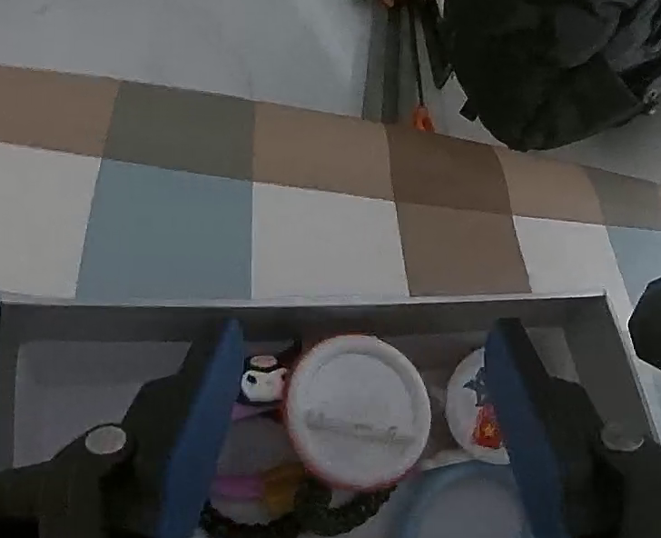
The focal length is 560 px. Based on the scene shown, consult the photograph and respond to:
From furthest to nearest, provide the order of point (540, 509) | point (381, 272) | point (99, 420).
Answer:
point (381, 272) > point (99, 420) > point (540, 509)

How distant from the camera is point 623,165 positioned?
1.641 feet

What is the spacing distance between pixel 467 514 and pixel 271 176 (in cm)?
15.2

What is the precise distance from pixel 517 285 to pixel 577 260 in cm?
4.4

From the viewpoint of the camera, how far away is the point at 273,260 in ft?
0.698

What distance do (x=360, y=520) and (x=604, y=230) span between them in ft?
0.665

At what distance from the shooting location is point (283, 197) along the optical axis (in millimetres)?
227

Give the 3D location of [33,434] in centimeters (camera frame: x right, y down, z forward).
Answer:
(-9.2, 5.4, 15.1)

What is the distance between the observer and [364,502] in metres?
0.168

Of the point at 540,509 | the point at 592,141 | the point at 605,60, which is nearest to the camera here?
the point at 540,509

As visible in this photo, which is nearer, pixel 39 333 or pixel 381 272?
pixel 39 333

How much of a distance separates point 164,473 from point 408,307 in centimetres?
8.8

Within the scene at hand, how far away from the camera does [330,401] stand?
13.5cm

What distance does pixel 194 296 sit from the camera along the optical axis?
195 mm

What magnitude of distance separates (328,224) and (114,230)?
0.279 feet

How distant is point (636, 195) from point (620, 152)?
241mm

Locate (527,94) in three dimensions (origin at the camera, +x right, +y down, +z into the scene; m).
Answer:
(0.176, -0.152, 0.460)

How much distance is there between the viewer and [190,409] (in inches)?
3.44

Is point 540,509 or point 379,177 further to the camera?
point 379,177

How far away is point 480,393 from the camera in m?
0.181

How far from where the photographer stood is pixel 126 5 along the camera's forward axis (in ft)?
2.709

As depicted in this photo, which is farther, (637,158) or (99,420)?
(637,158)

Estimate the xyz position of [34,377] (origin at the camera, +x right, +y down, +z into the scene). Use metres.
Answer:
(-0.093, 0.037, 0.158)
